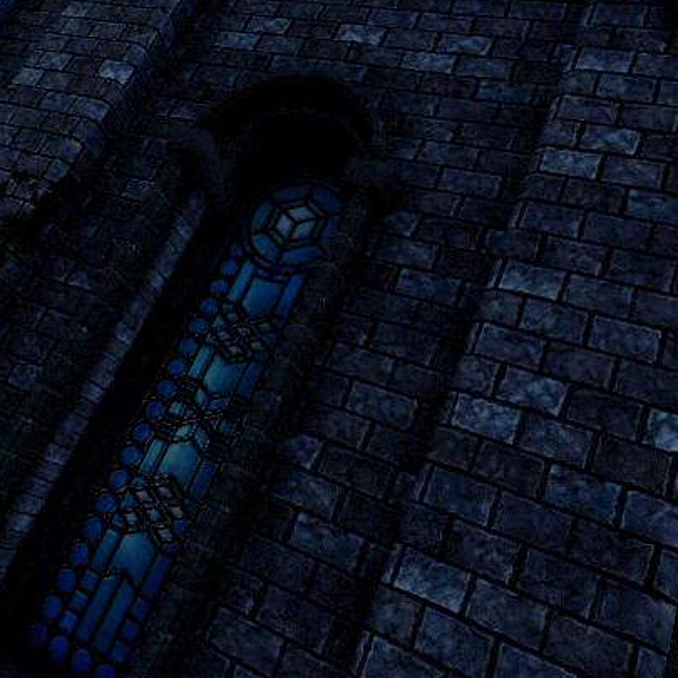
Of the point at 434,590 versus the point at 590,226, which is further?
the point at 590,226

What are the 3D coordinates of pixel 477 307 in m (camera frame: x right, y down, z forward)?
(0.73, -0.16, 3.04)

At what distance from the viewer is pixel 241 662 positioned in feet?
7.69

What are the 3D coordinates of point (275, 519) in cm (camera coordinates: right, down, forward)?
(-33, 92, 262)

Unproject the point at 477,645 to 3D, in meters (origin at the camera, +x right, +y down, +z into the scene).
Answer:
(0.53, 1.19, 2.07)

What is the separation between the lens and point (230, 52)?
4.24 meters

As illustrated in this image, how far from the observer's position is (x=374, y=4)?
4260mm

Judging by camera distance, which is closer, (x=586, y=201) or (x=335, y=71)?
(x=586, y=201)

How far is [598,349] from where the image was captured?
257 centimetres

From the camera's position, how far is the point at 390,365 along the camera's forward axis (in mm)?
2939

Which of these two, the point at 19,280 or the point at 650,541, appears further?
the point at 19,280

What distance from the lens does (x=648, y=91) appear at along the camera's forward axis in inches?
126

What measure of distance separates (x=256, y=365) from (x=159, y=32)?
2678 mm

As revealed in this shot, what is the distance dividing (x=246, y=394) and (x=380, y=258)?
1.19m

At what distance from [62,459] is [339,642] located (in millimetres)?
1872

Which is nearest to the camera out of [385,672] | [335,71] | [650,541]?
[385,672]

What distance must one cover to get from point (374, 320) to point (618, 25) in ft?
7.25

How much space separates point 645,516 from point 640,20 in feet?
9.23

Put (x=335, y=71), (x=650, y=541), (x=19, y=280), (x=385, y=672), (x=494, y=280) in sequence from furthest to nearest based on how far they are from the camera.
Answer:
(x=335, y=71)
(x=19, y=280)
(x=494, y=280)
(x=650, y=541)
(x=385, y=672)

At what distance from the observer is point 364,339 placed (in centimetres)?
303

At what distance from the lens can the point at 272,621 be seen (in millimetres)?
2412

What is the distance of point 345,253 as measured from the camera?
3.01m

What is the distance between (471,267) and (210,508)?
1.94 meters
